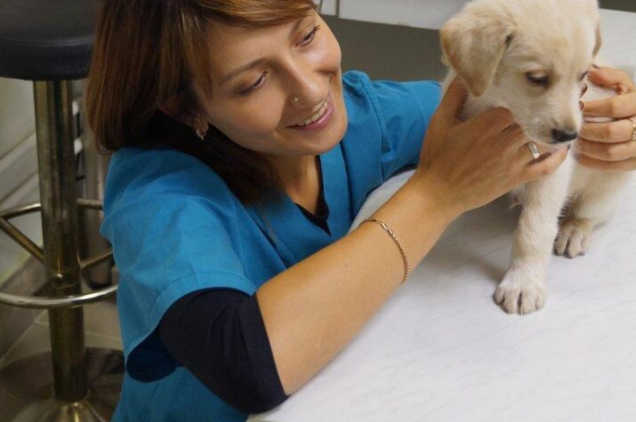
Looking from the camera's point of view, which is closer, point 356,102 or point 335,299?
point 335,299

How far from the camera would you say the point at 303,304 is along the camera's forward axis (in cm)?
91

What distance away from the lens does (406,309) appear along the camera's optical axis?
100 cm

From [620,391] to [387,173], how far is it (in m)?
0.54

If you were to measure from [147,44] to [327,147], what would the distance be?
24cm

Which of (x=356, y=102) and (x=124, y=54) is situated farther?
(x=356, y=102)

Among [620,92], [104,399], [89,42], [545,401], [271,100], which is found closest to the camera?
[545,401]

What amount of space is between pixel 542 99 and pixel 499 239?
21 cm

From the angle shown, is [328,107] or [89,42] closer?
[328,107]

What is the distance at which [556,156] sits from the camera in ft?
3.50

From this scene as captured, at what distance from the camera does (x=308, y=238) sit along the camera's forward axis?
1176mm

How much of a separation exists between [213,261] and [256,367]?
0.44 feet

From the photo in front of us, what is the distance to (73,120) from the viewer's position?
1.88 metres

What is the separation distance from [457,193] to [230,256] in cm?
27

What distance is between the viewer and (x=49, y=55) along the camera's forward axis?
1.64 m

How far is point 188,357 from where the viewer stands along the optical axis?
909 mm

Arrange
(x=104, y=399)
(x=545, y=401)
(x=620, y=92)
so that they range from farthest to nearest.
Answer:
(x=104, y=399), (x=620, y=92), (x=545, y=401)

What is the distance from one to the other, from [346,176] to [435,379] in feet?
1.47

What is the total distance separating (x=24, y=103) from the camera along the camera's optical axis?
2.27m

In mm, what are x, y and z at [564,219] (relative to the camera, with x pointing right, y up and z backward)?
(316, -12, -1176)

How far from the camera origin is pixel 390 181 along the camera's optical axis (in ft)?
4.31

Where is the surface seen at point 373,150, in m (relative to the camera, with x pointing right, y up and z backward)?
(0.08, 0.09, -1.30)

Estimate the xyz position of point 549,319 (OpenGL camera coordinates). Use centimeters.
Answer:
(25, -12, -98)
